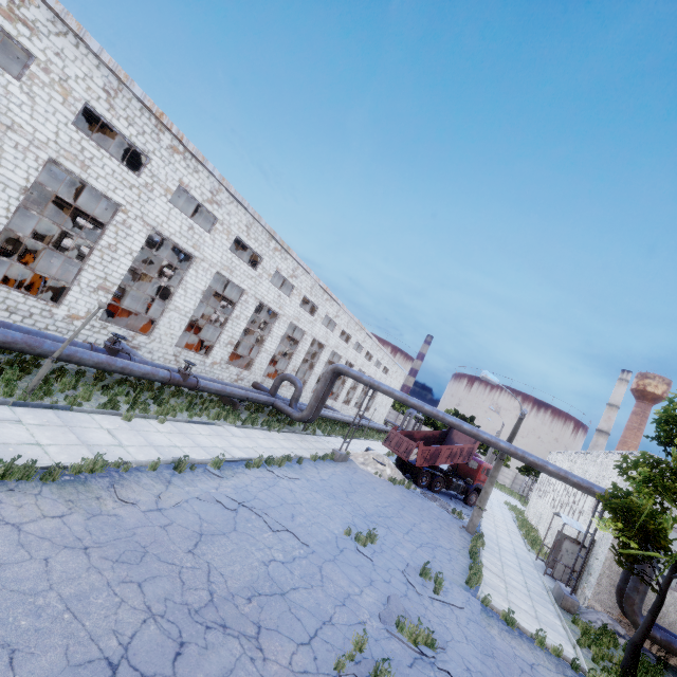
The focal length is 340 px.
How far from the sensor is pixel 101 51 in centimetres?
1250

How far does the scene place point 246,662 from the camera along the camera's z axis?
5.07 meters

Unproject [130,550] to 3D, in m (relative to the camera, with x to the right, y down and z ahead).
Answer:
(-3.72, 3.80, 6.06)

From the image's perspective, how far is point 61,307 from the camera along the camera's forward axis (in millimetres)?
14578

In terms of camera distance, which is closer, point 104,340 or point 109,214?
point 104,340

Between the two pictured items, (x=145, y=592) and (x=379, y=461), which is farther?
(x=379, y=461)

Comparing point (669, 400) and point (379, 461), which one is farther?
point (379, 461)

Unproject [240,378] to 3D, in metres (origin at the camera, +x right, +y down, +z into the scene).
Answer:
(-7.45, 3.02, 25.78)

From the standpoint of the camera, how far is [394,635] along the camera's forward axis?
721 centimetres

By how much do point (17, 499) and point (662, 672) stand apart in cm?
2101

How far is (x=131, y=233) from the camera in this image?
15.8m

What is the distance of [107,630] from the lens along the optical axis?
4543mm

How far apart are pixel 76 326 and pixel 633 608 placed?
26.4 metres

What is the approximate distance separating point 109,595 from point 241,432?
11.5m

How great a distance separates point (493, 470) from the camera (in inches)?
751

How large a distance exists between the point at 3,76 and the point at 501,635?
23001mm

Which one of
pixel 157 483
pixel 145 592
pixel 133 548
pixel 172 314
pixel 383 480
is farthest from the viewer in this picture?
pixel 383 480

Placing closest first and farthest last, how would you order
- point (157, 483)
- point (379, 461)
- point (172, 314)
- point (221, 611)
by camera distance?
point (221, 611) → point (157, 483) → point (172, 314) → point (379, 461)

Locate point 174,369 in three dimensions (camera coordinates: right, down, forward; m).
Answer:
(-8.00, 1.52, 16.45)

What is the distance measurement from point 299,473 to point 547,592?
41.3ft

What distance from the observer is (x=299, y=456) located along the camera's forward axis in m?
16.8

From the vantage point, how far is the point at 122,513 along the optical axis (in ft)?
22.6

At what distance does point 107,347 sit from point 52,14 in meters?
11.4
